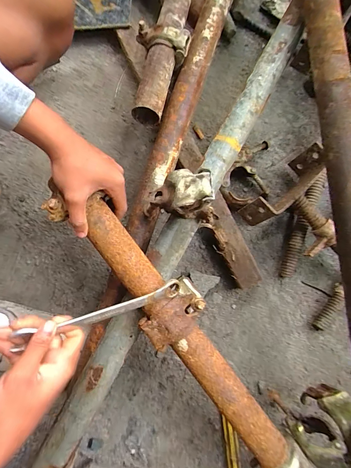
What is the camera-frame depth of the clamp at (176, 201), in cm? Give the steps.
Opposite edges: (144, 214), (216, 215)
Physical span parallel to the image plane ~ 10.7 cm
Span in pixels = sqrt((216 - 144)**2 + (215 - 214)**2) = 72 px
Focal length ~ 270 px
Depth = focal length * physical span / span in pixels = 270 * 10.7 / 72 = 40.1 cm
